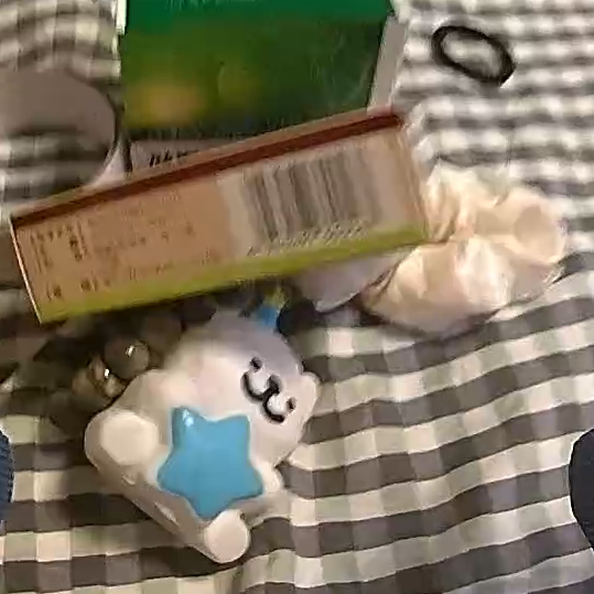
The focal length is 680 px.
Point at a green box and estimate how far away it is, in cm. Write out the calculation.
Location: (254, 38)
Edges: (120, 65), (402, 47)
Apparent span = sqrt((402 - 120)**2 + (65 - 47)**2) = 283 px
Physical span ~ 8.6 cm
Depth = focal length * physical span / apparent span = 680 * 8.6 / 283 = 20.7 cm
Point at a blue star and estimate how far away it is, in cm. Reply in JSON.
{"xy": [205, 440], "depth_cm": 15.2}
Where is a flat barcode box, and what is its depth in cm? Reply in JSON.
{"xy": [219, 214], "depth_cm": 14.4}
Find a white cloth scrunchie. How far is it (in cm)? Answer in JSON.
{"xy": [474, 258], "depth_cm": 20.8}
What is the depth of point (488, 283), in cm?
20.7
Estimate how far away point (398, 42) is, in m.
0.202
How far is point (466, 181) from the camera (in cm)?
22.2
